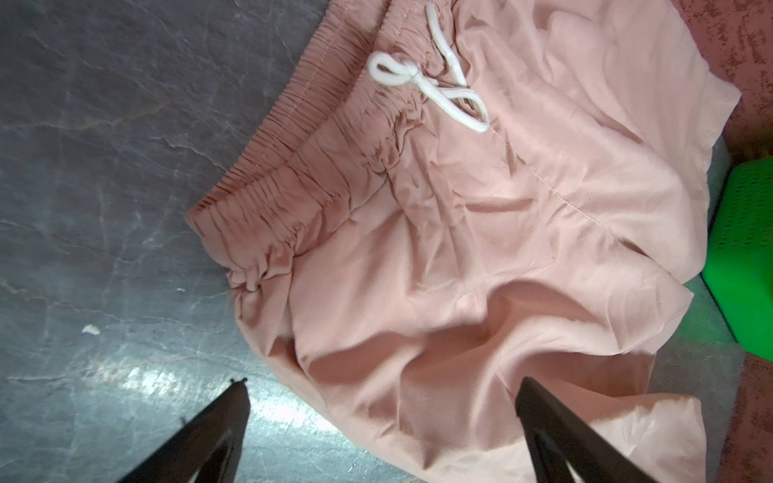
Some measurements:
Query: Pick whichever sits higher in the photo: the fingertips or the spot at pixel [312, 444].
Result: The fingertips.
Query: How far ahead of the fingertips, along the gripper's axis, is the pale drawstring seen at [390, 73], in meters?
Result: 0.112 meters.
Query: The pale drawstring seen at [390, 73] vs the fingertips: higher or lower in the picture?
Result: Higher.
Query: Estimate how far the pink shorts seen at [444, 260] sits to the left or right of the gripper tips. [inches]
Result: 1.6 inches right.
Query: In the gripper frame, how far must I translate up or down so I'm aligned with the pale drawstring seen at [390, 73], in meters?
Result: 0.098 meters up.
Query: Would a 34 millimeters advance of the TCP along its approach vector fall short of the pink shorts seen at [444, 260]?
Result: Yes.
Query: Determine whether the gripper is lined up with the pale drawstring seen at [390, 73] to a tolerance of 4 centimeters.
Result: No.
